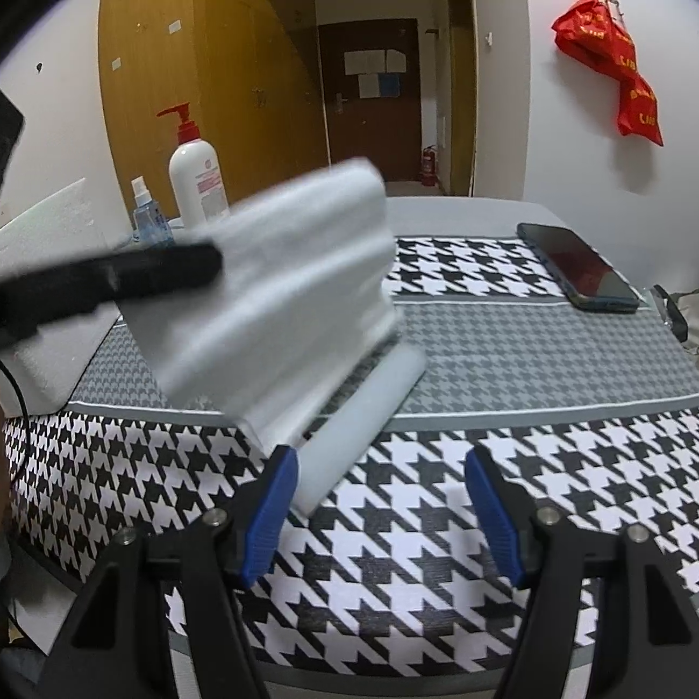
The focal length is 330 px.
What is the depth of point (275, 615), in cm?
10.0
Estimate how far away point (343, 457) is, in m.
0.147
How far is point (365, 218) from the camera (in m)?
0.130
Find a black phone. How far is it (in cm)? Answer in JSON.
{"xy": [587, 280], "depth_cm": 24.5}
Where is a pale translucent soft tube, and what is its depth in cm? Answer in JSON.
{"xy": [345, 437], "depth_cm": 15.0}
